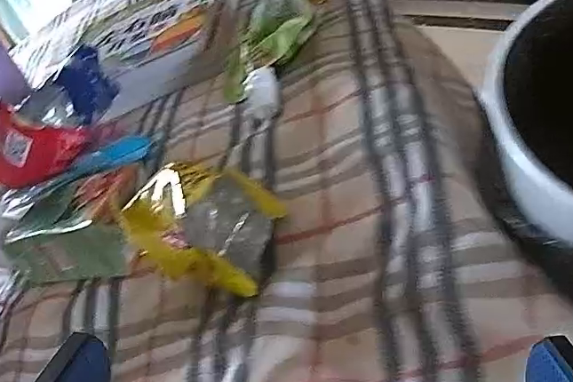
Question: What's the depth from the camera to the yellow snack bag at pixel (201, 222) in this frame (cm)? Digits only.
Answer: 19.1

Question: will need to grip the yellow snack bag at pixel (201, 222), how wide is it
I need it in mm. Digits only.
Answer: 59

